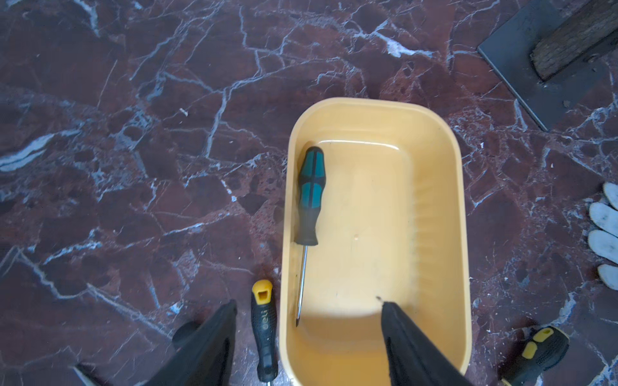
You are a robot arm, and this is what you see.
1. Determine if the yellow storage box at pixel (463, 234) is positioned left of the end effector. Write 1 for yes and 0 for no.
0
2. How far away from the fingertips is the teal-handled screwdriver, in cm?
13.7cm
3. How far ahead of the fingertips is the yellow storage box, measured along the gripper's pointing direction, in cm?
9.6cm
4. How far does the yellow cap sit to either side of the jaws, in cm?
4.5cm to the left
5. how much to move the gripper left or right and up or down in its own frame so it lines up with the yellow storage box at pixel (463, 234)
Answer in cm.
14.1cm to the right and 3.3cm down
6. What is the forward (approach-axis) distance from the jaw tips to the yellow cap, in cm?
9.0cm
